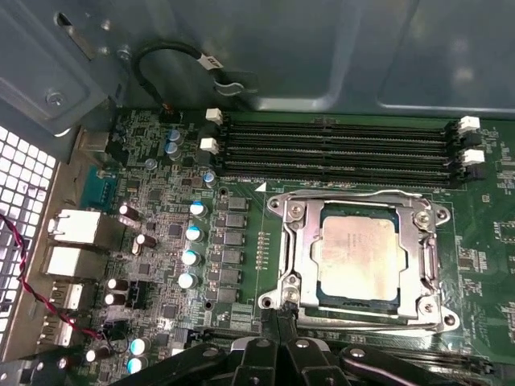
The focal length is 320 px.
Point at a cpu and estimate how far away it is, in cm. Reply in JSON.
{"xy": [356, 258], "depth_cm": 16.9}
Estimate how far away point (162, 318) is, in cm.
17.7
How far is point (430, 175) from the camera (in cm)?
18.5
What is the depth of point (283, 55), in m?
0.17
